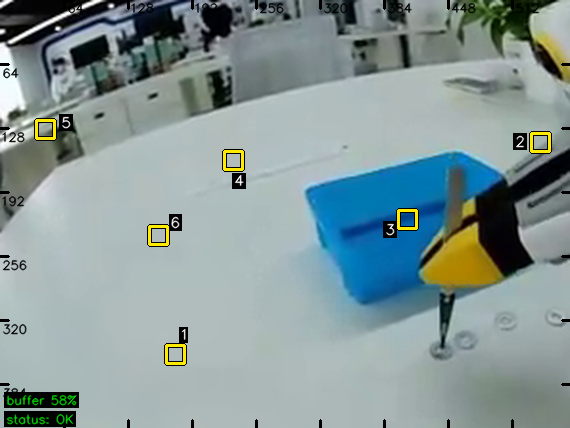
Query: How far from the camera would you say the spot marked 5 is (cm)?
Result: Depth: 269.6 cm.
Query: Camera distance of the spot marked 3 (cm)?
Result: The spot marked 3 sits about 38.2 cm away.
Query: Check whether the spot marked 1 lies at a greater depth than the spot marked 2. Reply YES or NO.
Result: NO
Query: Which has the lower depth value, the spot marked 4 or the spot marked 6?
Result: The spot marked 6 is the nearer one.
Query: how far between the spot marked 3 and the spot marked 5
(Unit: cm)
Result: About 312.5 cm.
